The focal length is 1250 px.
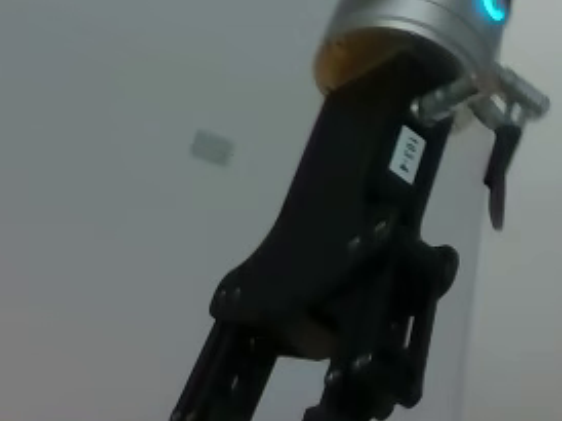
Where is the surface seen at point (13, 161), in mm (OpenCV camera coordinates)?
(-198, -36, 911)

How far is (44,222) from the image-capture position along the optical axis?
0.914m

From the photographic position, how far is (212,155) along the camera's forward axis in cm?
92.1

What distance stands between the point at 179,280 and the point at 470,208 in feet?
0.719

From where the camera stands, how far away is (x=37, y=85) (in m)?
0.910

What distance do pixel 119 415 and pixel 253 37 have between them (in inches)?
11.60

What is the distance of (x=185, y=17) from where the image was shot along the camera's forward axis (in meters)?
0.915

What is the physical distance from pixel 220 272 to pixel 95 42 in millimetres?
194

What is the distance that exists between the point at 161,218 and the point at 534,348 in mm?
1936

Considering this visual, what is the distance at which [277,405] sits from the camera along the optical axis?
36.72 inches

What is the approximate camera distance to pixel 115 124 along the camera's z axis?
91.5cm

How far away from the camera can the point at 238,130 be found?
92.1 centimetres

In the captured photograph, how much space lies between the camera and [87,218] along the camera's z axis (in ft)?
3.007

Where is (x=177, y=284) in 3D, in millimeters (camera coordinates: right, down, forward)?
(-76, 55, 923)

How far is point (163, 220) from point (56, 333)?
114 millimetres

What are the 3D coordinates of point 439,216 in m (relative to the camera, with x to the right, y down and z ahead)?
(0.115, 0.004, 0.936)

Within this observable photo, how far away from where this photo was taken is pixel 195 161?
0.920 m

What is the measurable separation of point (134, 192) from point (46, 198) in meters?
0.066
